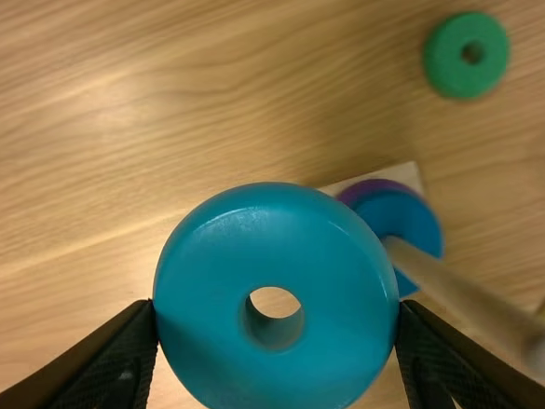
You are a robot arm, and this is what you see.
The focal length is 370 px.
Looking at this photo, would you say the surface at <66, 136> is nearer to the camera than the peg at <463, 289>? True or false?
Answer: false
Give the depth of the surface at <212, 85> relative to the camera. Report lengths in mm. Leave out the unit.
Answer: 263
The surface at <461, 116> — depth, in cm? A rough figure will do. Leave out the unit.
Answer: 27
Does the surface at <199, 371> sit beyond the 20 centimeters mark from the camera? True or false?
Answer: false
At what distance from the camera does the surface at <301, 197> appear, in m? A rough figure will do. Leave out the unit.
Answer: 0.08
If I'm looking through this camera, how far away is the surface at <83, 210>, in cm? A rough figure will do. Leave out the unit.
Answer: 27
